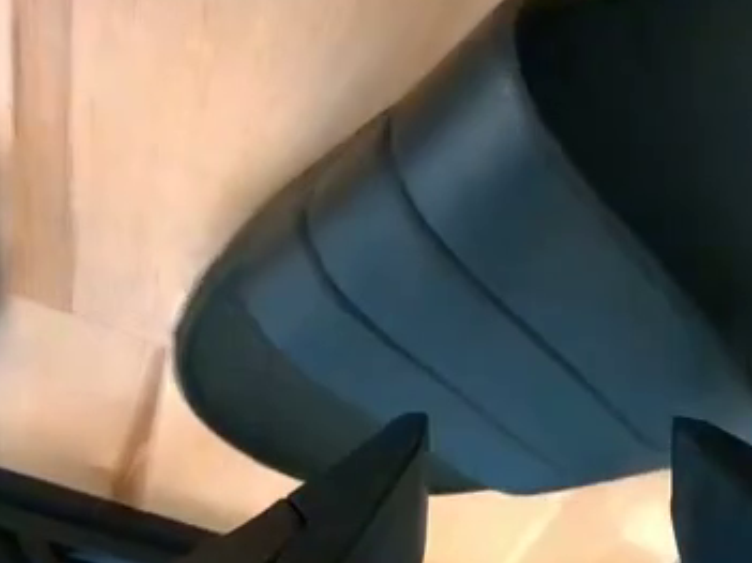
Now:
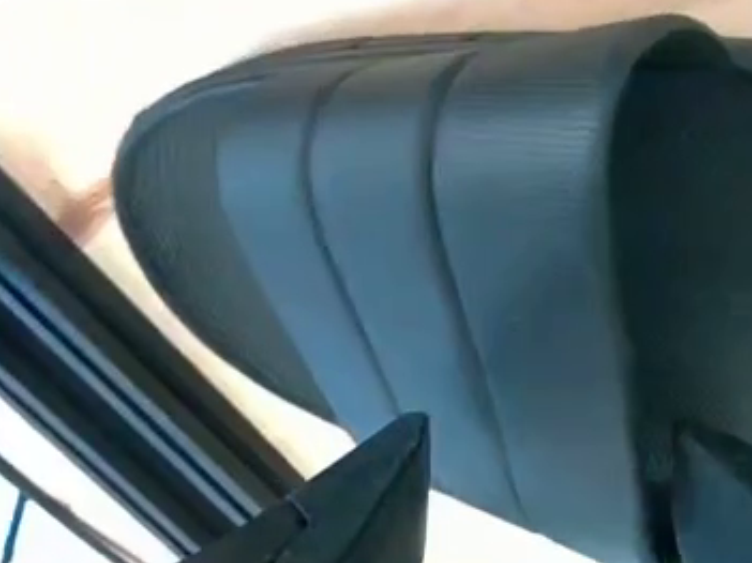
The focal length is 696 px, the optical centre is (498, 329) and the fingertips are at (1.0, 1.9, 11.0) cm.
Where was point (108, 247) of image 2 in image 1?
[160, 489]
